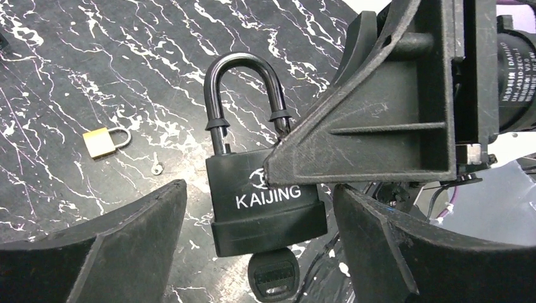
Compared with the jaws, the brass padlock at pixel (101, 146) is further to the left in the image.
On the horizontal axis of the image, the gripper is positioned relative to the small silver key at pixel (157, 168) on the right.
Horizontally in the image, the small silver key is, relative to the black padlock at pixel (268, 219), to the left.
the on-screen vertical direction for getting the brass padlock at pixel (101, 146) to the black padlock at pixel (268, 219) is down
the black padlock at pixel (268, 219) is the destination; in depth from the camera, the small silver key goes closer
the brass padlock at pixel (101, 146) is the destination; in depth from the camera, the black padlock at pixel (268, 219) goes farther
